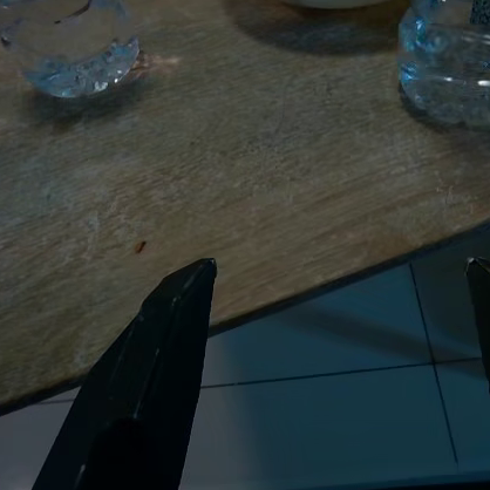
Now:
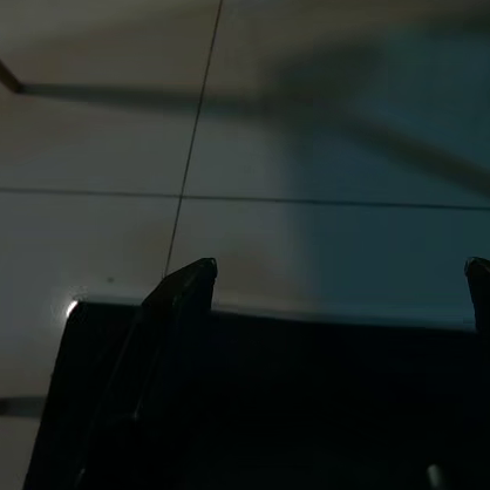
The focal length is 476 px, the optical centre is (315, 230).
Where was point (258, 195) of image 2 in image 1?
hidden
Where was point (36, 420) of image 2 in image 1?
out of view
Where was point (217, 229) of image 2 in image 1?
hidden
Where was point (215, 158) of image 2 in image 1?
hidden
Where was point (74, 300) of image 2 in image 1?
out of view
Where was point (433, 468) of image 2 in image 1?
out of view
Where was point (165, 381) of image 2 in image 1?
on the gripper
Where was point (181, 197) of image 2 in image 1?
hidden
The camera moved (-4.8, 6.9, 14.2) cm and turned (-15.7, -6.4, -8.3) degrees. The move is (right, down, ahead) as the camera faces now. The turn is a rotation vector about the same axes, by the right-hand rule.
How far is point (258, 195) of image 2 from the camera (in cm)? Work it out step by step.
Same point in image 1: hidden, so can't triangulate
Depth by eye ≈ 69.3 cm
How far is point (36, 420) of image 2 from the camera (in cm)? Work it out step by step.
Same point in image 1: out of view, so can't triangulate
Depth by eye ≈ 60.9 cm
